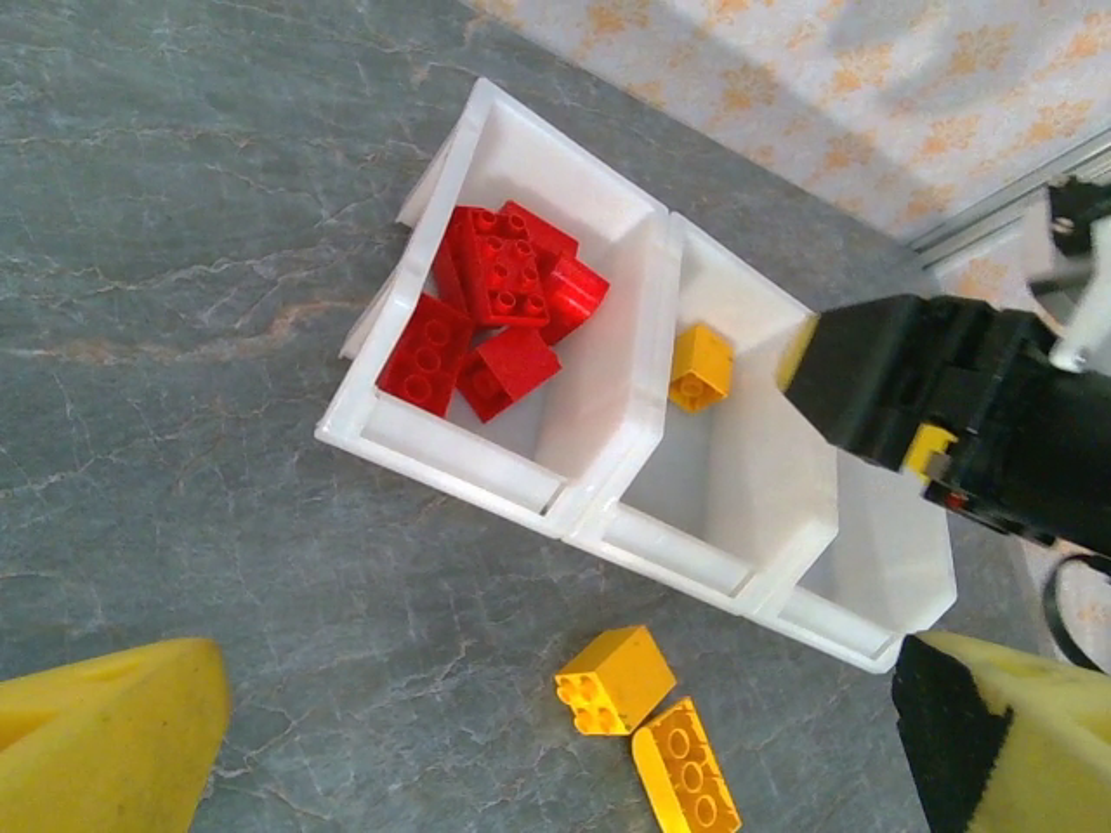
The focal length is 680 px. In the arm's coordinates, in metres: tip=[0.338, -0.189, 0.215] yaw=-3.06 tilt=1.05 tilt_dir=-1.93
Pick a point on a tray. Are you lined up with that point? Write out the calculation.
Tray: pixel (674, 552)
Spot straight below the gripper: (228, 719)
Gap right in the picture ≈ 0.183 m
Gap up in the picture ≈ 0.078 m
Picture right, in the arm's axes = (cos(yaw), sin(yaw)) = (cos(-3.06), sin(-3.06)) = (-0.997, -0.082)
Picture up, in the arm's axes = (-sin(yaw), cos(yaw)) = (0.082, -0.997)
Move = gap right × picture right + gap up × picture up = 0.183 × (-0.997, -0.082) + 0.078 × (0.082, -0.997) = (-0.176, -0.093) m
New position = tip + move = (0.338, -0.189) + (-0.176, -0.093) = (0.162, -0.282) m
Length of the move = √((-0.176)² + (-0.093)²) = 0.199 m
Lined up (within 0.02 m)? 0.199 ≥ 0.02, so no
